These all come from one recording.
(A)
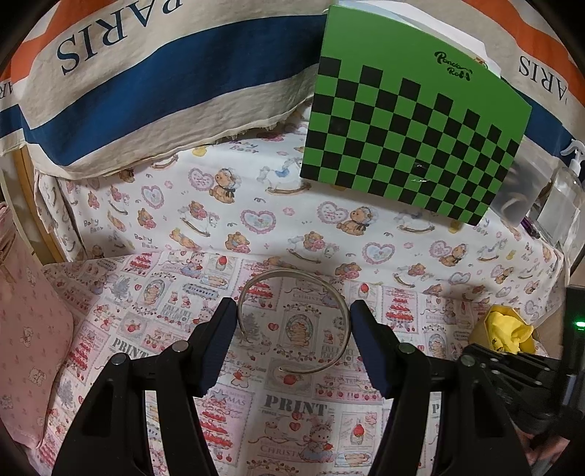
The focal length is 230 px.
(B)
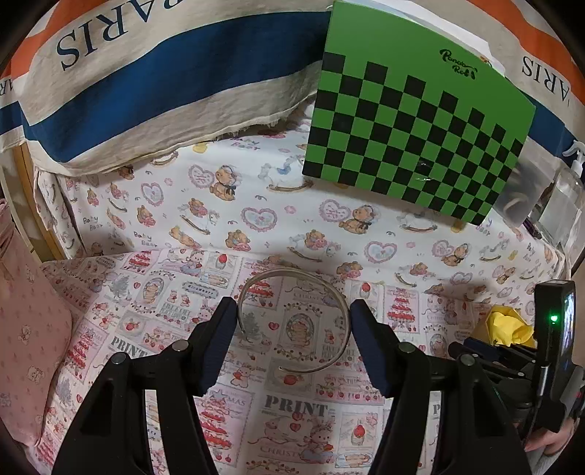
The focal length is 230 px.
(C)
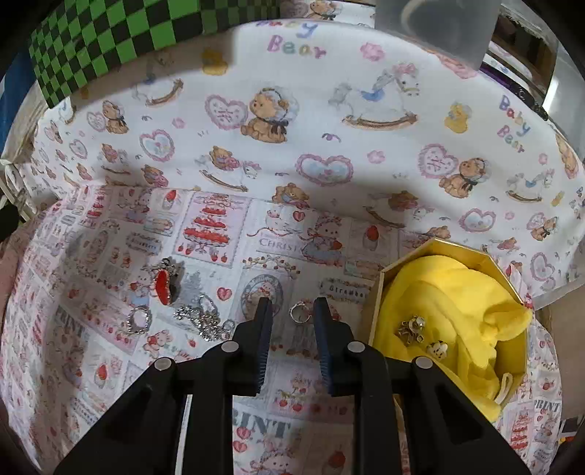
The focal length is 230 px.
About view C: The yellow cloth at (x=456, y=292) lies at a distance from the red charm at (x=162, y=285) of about 20.9 centimetres.
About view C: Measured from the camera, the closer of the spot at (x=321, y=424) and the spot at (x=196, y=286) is the spot at (x=321, y=424).
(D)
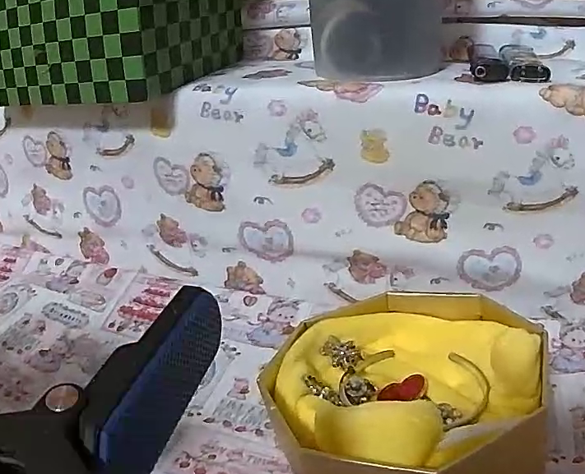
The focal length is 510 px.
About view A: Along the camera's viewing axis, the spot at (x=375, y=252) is 23.5 centimetres out.
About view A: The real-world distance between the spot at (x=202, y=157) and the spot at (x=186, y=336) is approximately 17.6 centimetres.
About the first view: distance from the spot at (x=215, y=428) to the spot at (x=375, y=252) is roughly 23.5 centimetres
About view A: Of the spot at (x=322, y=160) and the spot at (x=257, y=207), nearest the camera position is the spot at (x=322, y=160).
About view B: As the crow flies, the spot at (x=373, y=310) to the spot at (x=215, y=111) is 26.5 centimetres.
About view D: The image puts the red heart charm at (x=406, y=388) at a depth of 22.3 centimetres.
